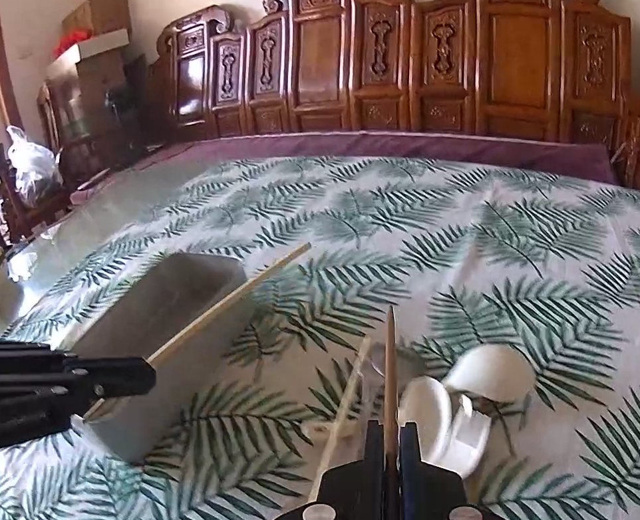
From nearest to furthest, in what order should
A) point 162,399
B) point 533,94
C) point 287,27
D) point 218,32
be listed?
point 162,399, point 533,94, point 287,27, point 218,32

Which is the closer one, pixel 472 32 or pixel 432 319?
pixel 432 319

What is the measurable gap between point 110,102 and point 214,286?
1.753m

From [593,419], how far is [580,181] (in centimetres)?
47.3

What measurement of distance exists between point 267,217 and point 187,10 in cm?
169.0

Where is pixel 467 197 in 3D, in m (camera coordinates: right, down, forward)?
(0.201, -0.093, 0.544)

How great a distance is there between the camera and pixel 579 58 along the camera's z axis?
37.17 inches

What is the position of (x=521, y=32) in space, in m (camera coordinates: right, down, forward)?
(0.568, -0.739, 1.017)

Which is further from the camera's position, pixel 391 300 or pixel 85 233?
pixel 85 233

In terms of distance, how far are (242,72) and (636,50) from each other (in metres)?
1.459

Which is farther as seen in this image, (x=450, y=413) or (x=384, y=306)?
(x=384, y=306)

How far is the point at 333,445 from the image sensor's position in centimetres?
25.7

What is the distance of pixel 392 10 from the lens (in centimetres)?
120.9

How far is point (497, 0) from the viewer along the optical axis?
1020 millimetres

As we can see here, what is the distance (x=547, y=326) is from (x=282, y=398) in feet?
0.756

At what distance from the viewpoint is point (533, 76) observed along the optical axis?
1.044m

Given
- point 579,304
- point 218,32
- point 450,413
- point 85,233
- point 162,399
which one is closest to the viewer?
point 450,413

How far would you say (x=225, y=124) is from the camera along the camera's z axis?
1728mm

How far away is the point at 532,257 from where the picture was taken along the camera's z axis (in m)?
0.399

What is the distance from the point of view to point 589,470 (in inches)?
7.56

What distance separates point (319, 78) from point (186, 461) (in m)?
1.430

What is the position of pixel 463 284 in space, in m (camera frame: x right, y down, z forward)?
(0.138, 0.022, 0.380)

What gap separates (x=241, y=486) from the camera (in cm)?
24.2
